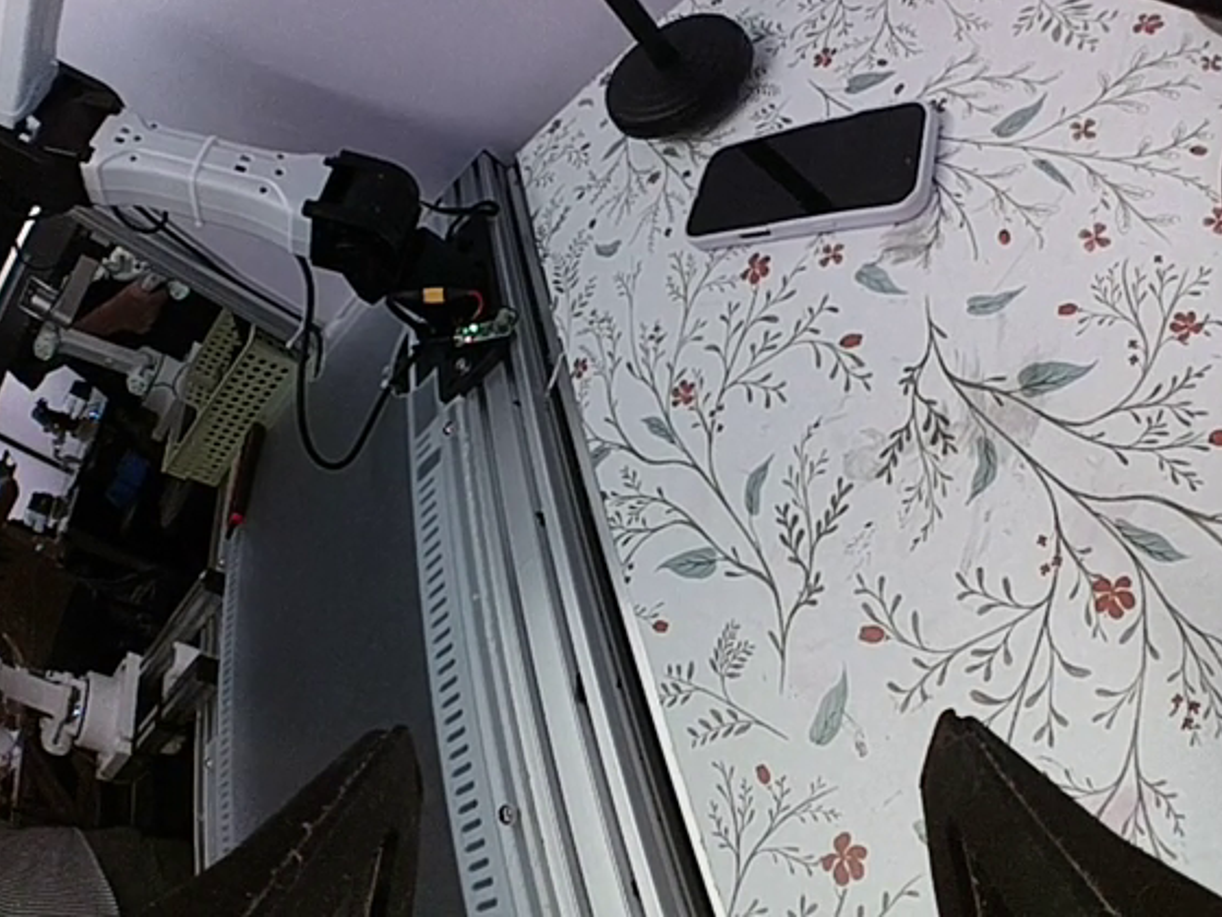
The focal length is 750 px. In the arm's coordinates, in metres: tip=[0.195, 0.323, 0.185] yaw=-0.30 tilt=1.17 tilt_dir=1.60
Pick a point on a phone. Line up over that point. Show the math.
Phone: at (854, 173)
Where the gripper would land: (997, 784)
Error right in the image ≈ 0.003 m
Error up in the image ≈ 0.285 m
Image right, in the arm's axes = (cos(yaw), sin(yaw)) = (cos(-0.30), sin(-0.30)) = (0.955, -0.296)
Image up, in the arm's axes = (-sin(yaw), cos(yaw)) = (0.296, 0.955)
Move = error right × image right + error up × image up = 0.003 × (0.955, -0.296) + 0.285 × (0.296, 0.955) = (0.087, 0.271) m
Goal = tip + move = (0.195, 0.323) + (0.087, 0.271) = (0.282, 0.594) m
Length of the move = √(0.087² + 0.271²) = 0.285 m
Already lined up (within 0.02 m)? 0.285 ≥ 0.02, so no
